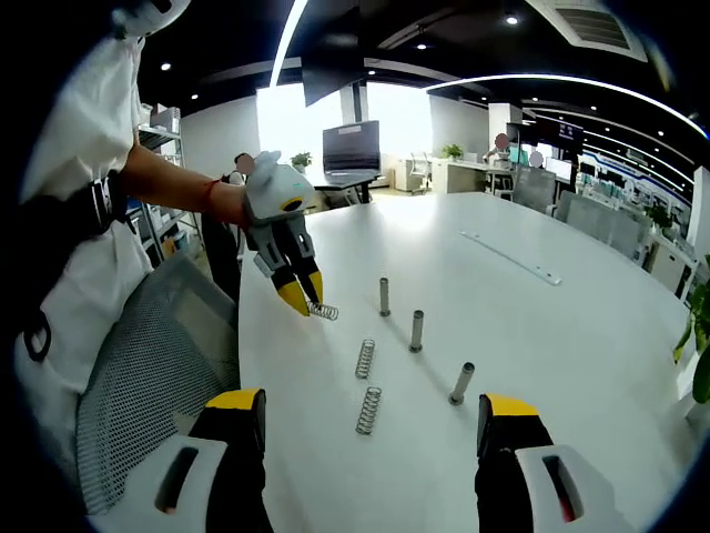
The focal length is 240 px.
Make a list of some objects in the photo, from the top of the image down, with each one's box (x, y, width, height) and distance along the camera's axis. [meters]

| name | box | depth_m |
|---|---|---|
| black monitor | [323, 121, 58, 51] | 0.920 |
| green potted plant | [443, 144, 21, 16] | 3.751 |
| green potted plant | [291, 152, 21, 21] | 2.845 |
| gray mesh chair | [409, 152, 23, 43] | 3.966 |
| gray mesh chair | [511, 165, 45, 48] | 1.863 |
| metal strip | [459, 231, 103, 55] | 0.395 |
| metal cylindrical pin | [379, 278, 11, 38] | 0.345 |
| metal cylindrical pin | [409, 310, 15, 43] | 0.283 |
| metal cylindrical pin | [449, 362, 26, 43] | 0.215 |

